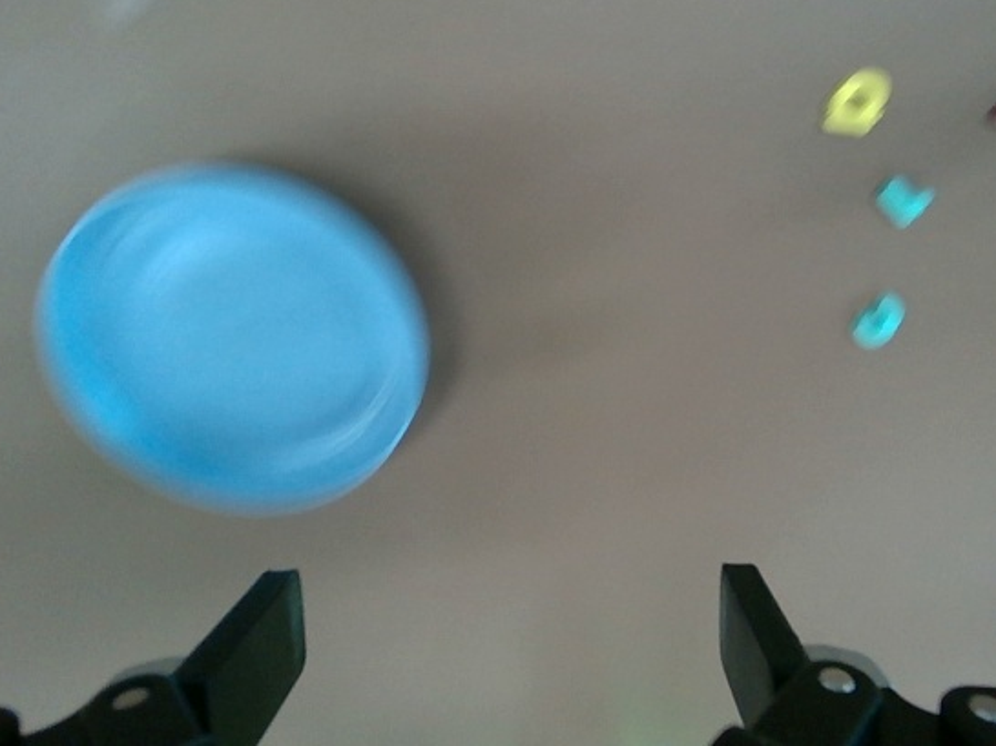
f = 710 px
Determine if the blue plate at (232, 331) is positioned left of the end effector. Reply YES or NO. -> YES.
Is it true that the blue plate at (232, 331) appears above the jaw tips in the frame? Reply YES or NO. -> YES.
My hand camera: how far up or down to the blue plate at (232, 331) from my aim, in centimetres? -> Up 3.3 centimeters.
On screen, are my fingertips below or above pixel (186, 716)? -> Above.
